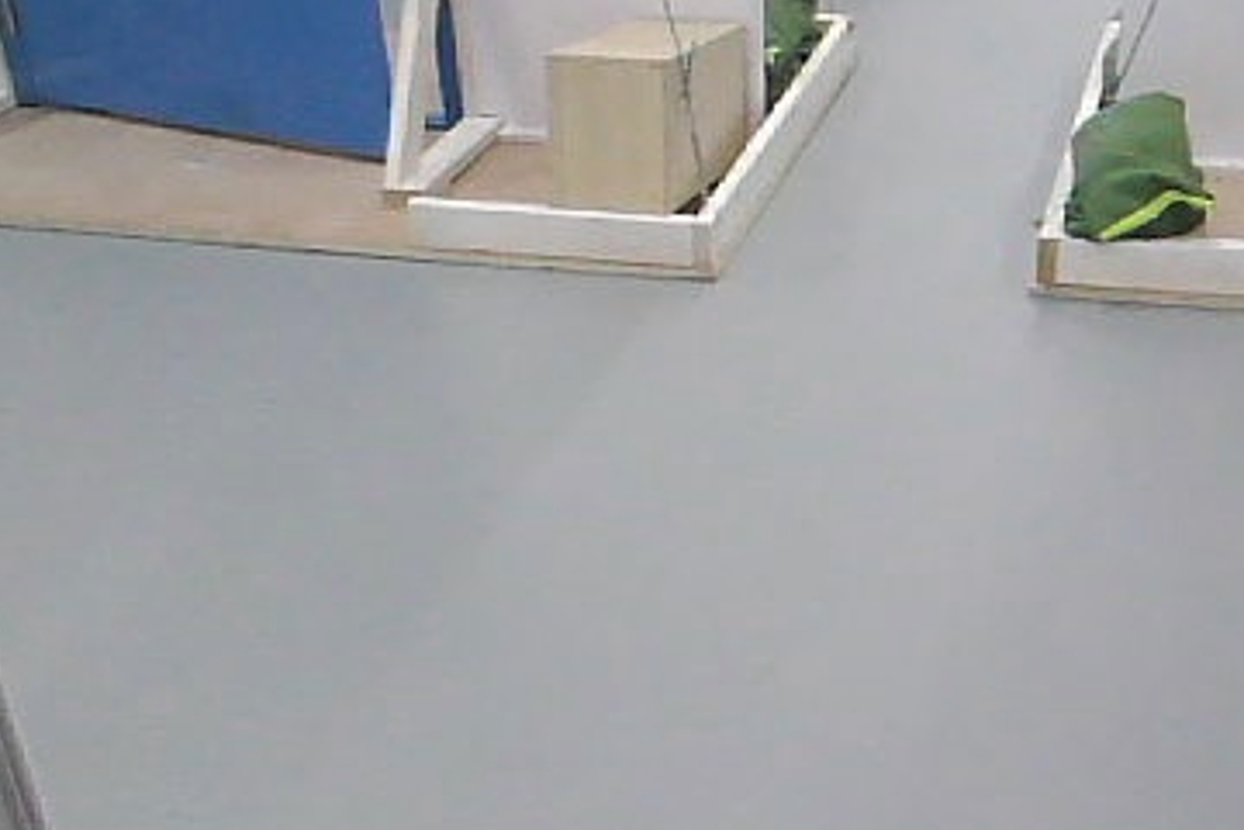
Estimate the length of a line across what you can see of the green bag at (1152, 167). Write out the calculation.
True size ≈ 17.4 cm
Edges: (1076, 167), (1197, 167)
Size in pixels = 1197 - 1076 = 121 px
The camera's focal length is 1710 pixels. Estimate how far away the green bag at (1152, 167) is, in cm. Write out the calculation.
Depth = focal length × true size / size in pixels = 1710 × 17.4 / 121 = 245.9 cm
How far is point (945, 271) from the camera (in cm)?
263.2
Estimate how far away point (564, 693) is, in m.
1.779
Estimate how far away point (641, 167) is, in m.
2.612
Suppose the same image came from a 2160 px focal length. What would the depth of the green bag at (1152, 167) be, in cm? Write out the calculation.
Depth = focal length × true size / size in pixels = 2160 × 17.4 / 121 = 310.6 cm
